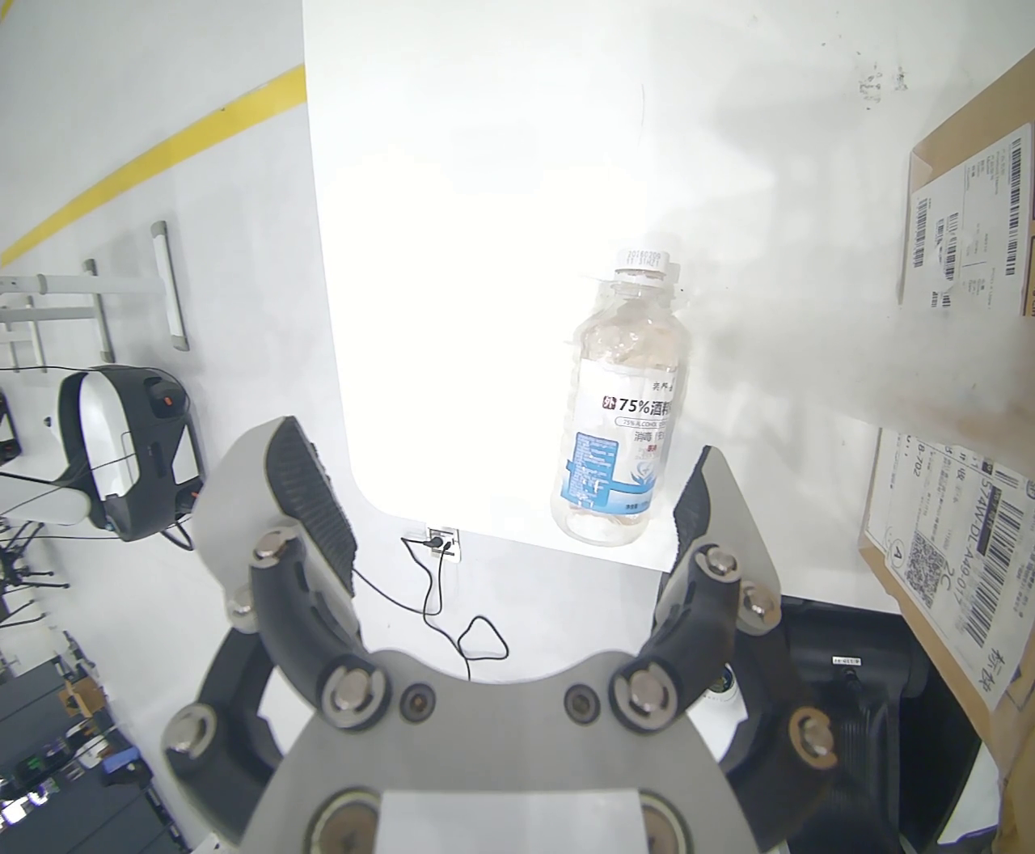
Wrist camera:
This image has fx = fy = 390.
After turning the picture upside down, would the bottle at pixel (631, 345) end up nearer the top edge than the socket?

No.

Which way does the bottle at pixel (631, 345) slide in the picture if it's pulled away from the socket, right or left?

Right.

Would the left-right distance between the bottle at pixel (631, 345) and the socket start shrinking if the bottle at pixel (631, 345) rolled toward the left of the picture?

Yes.

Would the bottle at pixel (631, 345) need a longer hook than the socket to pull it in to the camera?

No.

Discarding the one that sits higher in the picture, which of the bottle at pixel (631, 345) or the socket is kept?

The socket.

